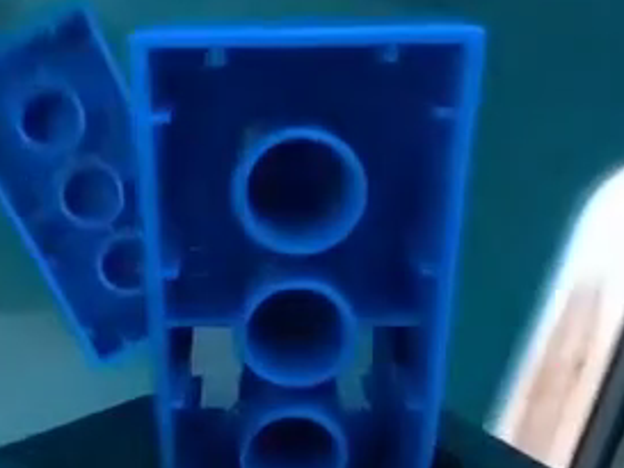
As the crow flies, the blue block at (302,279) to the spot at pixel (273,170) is 0.5 inches.
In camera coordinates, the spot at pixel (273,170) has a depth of 3.4 inches.
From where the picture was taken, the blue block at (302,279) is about 3.3 inches away.
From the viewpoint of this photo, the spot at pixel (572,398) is 8.9 inches away.
